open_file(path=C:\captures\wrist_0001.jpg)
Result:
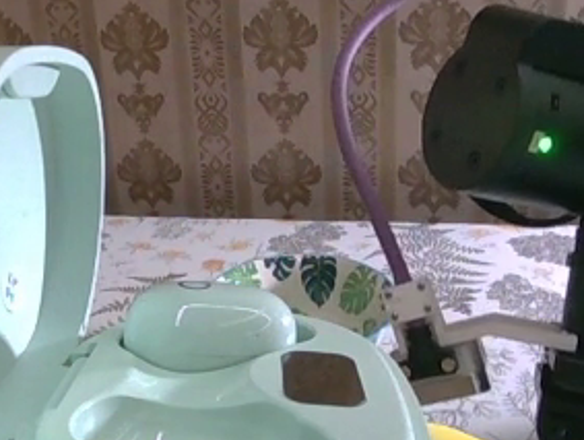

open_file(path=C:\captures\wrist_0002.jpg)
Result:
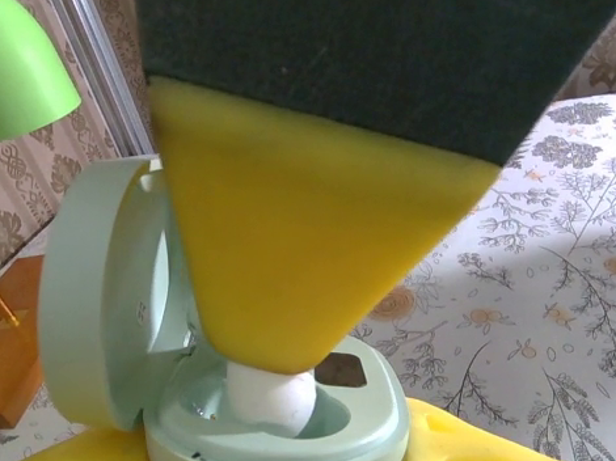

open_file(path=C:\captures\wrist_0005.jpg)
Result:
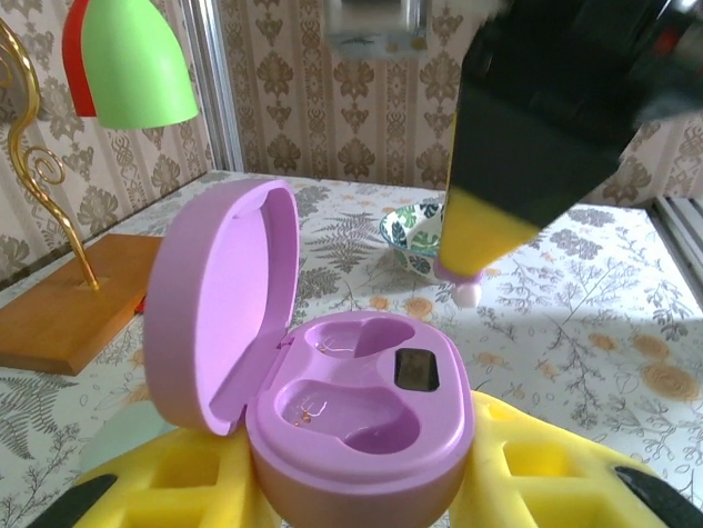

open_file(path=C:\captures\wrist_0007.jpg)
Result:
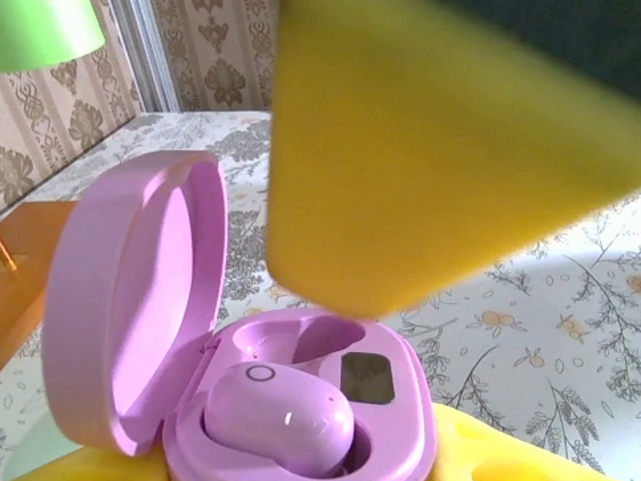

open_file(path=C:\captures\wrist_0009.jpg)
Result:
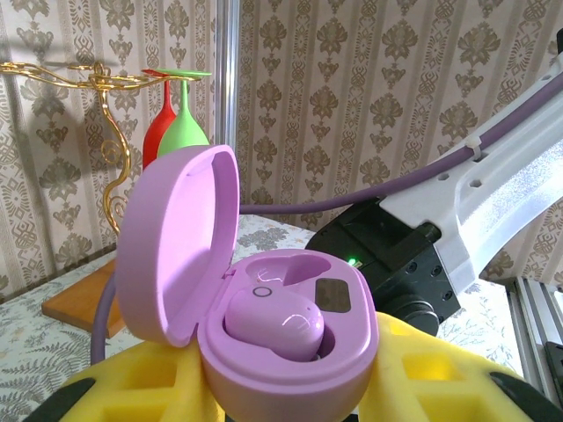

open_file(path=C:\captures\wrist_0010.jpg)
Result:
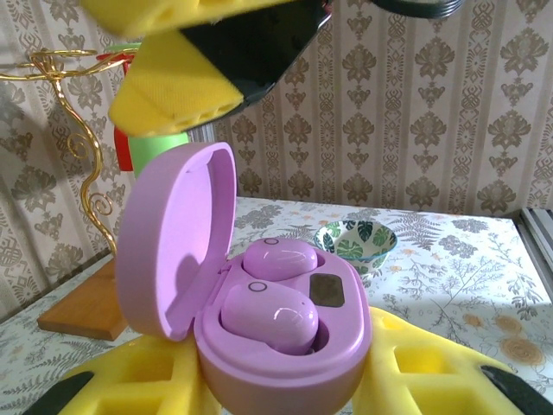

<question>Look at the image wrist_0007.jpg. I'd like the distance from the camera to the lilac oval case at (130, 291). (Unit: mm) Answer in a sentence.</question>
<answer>The depth of the lilac oval case at (130, 291) is 77 millimeters.</answer>
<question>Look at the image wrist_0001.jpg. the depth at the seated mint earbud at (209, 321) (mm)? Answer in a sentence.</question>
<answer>The range from the camera to the seated mint earbud at (209, 321) is 99 millimeters.</answer>
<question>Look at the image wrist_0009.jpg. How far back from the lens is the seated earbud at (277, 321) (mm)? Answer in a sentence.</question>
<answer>The photo places the seated earbud at (277, 321) at a depth of 67 millimeters.</answer>
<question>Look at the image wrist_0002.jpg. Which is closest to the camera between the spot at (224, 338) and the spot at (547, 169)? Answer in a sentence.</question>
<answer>Comparing the spot at (224, 338) with the spot at (547, 169), the nearer to the camera is the spot at (224, 338).</answer>
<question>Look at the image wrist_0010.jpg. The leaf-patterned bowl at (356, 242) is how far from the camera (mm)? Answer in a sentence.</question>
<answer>The distance from the camera to the leaf-patterned bowl at (356, 242) is 557 millimeters.</answer>
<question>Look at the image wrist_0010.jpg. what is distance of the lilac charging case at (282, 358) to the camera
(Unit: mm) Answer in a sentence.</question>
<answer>From the look of it, the lilac charging case at (282, 358) is 61 millimeters from the camera.</answer>
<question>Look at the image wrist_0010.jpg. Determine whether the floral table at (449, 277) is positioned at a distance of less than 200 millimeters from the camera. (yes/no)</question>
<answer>No.</answer>
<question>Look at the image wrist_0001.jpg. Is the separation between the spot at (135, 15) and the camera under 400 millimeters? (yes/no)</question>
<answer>No.</answer>
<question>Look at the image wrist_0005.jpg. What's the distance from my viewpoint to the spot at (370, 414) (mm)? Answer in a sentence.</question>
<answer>Along the camera's viewing axis, the spot at (370, 414) is 73 millimeters out.</answer>
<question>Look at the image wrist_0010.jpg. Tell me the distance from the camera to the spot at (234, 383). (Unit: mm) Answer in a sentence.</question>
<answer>Relative to the camera, the spot at (234, 383) sits at a depth of 61 millimeters.</answer>
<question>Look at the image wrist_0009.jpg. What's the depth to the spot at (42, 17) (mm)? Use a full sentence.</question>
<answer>The distance from the camera to the spot at (42, 17) comes out to 486 millimeters.</answer>
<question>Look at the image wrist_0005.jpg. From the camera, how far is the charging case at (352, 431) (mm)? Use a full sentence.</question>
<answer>The distance from the camera to the charging case at (352, 431) comes out to 68 millimeters.</answer>
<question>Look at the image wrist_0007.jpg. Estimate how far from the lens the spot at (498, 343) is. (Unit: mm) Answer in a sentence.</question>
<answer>The estimated depth of the spot at (498, 343) from the camera is 327 millimeters.</answer>
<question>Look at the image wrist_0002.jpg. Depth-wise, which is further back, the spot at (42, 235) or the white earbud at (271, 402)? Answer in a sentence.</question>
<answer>When the spot at (42, 235) and the white earbud at (271, 402) are compared by camera distance, the farther is the spot at (42, 235).</answer>
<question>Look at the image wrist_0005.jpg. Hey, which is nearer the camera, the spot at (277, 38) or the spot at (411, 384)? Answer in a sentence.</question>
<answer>Of the spot at (277, 38) and the spot at (411, 384), the one in front from the camera's view is the spot at (411, 384).</answer>
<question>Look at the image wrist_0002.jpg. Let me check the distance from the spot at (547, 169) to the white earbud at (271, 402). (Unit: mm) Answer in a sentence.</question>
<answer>A string stretched from the spot at (547, 169) to the white earbud at (271, 402) would measure 492 millimeters.</answer>
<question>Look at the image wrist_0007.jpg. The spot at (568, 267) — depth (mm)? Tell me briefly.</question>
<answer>The spot at (568, 267) is at a depth of 379 millimeters.</answer>
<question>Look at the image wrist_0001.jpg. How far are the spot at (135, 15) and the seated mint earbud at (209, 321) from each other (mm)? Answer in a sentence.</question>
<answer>The Euclidean distance from the spot at (135, 15) to the seated mint earbud at (209, 321) measures 692 millimeters.</answer>
